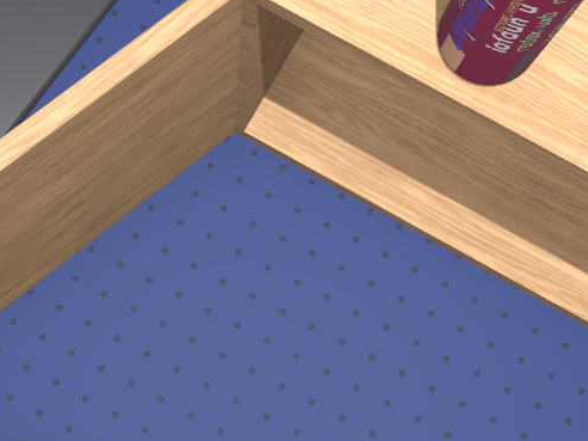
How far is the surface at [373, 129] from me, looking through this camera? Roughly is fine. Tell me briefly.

The distance between the lens and the surface at [373, 129] is 892 mm.

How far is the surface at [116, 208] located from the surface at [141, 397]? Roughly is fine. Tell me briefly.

As the crow flies, the surface at [116, 208] to the surface at [141, 397] is 141 mm.

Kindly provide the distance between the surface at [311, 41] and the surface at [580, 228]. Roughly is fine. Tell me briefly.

The 3D distance between the surface at [311, 41] and the surface at [580, 228] comes to 249 mm.

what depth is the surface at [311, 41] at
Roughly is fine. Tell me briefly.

The surface at [311, 41] appears at a camera distance of 902 mm.

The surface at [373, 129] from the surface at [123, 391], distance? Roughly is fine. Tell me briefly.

The Euclidean distance from the surface at [373, 129] to the surface at [123, 391] measures 273 mm.

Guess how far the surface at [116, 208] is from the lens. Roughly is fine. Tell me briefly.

Seen from the camera, the surface at [116, 208] lies at a depth of 838 mm.

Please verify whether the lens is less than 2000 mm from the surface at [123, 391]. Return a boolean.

True

